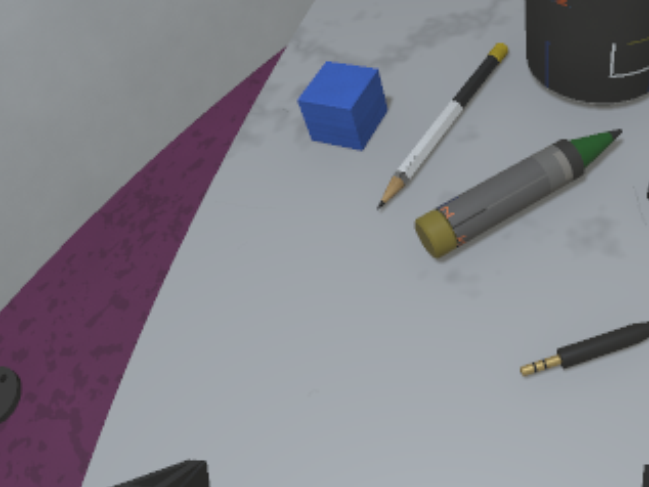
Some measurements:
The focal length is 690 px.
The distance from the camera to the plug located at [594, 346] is 21.0 cm.
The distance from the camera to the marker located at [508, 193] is 24.5 cm.
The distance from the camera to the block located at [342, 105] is 27.9 cm.
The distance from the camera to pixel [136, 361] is 26.4 cm.
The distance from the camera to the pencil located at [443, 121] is 28.7 cm.
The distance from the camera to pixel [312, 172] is 29.7 cm.
